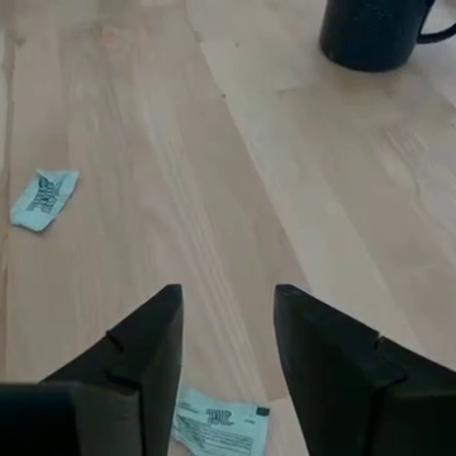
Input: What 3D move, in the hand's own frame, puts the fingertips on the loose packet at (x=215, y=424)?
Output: right 4 mm, down 110 mm, forward 64 mm
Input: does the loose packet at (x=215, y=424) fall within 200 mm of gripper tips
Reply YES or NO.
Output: YES
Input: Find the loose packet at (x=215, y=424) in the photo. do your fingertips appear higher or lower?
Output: higher
